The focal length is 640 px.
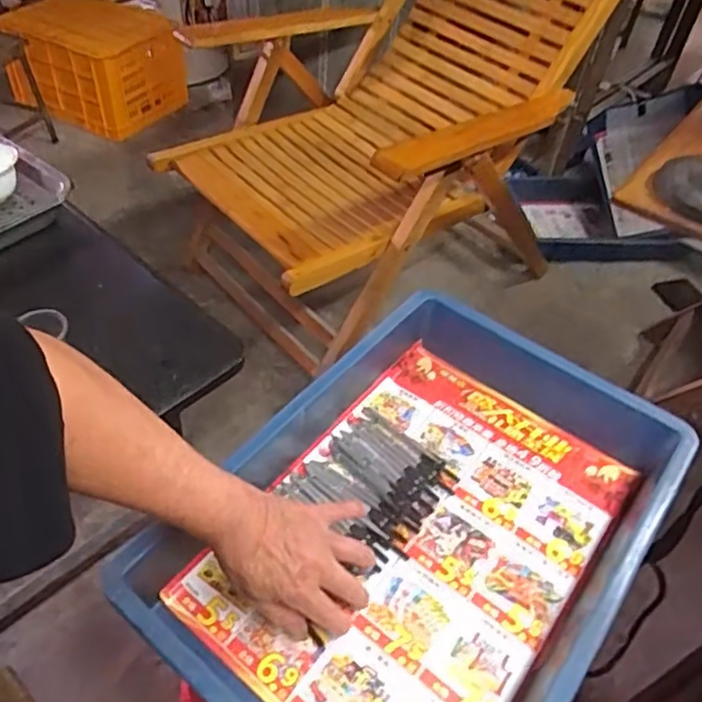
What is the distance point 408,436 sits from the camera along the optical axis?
0.64 metres

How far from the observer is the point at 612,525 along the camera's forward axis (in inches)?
23.05

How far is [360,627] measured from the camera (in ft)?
1.67

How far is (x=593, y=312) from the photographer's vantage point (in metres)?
1.48

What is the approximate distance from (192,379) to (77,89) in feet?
4.97

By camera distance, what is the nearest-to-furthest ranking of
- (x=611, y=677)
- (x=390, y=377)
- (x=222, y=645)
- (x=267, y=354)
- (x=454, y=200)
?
(x=222, y=645) → (x=390, y=377) → (x=611, y=677) → (x=454, y=200) → (x=267, y=354)

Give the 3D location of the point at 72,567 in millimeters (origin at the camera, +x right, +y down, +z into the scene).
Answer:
(-390, 303, 874)

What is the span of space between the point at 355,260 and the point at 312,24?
53.0 centimetres

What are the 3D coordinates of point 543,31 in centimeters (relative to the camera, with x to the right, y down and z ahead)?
(35.4, -59.1, 120.2)

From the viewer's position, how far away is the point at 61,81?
5.716ft

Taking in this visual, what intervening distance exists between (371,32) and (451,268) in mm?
549

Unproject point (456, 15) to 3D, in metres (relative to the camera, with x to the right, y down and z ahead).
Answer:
(0.215, -0.688, 1.319)

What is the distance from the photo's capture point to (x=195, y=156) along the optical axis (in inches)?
47.04

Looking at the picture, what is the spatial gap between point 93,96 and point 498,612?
1782mm

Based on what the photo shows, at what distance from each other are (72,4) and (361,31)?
3.163ft

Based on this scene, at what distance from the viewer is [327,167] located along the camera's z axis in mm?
1260

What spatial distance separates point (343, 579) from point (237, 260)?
3.497 feet

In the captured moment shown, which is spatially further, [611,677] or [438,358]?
[611,677]

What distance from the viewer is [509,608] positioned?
0.53 metres

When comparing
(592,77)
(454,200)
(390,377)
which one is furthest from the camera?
(592,77)

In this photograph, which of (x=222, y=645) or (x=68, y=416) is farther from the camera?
(x=222, y=645)

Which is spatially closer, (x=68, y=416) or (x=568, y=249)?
(x=68, y=416)

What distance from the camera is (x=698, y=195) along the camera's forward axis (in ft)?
2.63
